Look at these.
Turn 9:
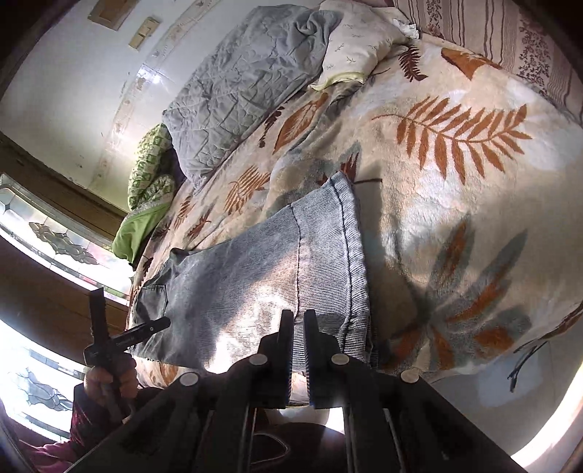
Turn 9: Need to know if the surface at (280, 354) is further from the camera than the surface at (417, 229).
No.

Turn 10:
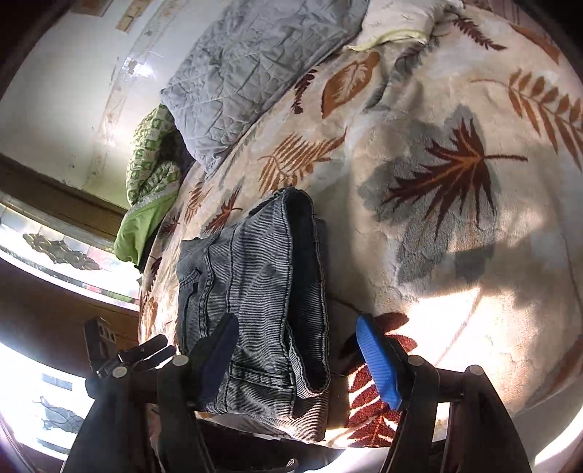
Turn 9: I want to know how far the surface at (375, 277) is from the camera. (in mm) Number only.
161

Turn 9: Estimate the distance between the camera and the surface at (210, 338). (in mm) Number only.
242

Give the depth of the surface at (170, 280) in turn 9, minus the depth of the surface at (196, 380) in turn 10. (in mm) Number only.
357

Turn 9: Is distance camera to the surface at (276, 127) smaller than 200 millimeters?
No.

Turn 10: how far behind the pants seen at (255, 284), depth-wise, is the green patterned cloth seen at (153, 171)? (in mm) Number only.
454

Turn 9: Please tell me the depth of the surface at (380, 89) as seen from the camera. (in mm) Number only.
253

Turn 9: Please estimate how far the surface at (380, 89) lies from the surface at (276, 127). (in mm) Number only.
256

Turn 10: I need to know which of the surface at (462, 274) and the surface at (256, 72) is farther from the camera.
surface at (256, 72)

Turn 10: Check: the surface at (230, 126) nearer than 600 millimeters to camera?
Yes.

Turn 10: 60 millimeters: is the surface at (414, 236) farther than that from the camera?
Yes.

